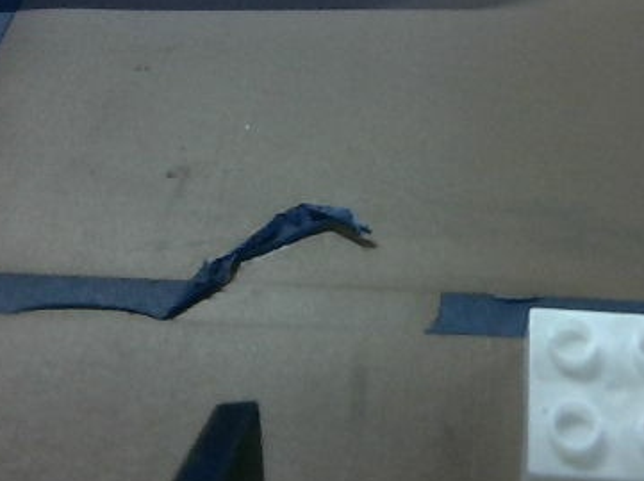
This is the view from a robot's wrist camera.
L/R offset to the block from the tips in mm?
=> 19 millimeters right
Depth reading at the block in mm?
=> About 150 millimeters
